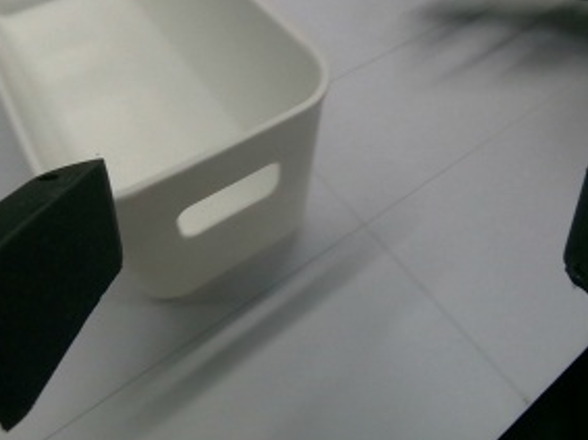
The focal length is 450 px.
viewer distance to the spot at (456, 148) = 256 millimetres
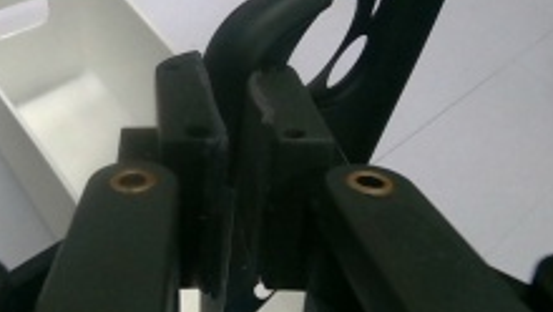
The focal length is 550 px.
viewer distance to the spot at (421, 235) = 73 millimetres
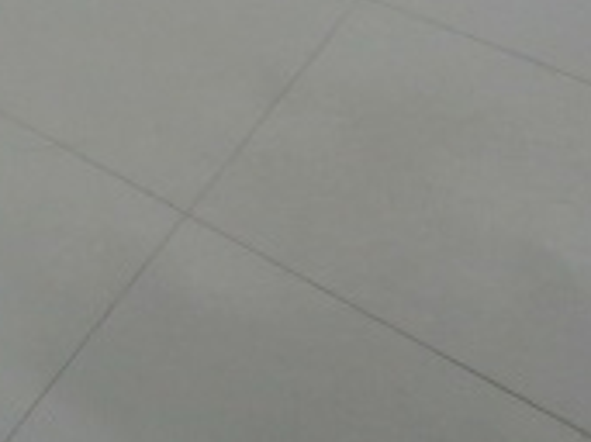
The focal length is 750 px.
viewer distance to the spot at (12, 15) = 248 millimetres
